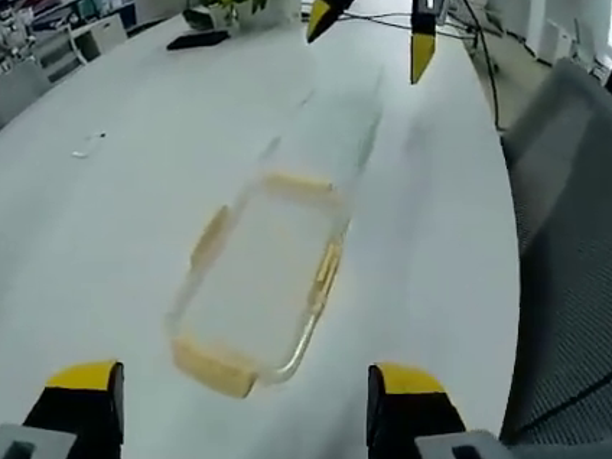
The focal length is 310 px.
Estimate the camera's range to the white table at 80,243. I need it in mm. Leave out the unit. 263
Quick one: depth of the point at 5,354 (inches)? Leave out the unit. 6.9
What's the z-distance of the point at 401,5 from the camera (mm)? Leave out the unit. 942
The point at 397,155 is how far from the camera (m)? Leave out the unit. 0.335
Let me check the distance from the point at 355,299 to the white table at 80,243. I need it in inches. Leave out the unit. 11.2
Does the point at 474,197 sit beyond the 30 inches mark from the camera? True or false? false
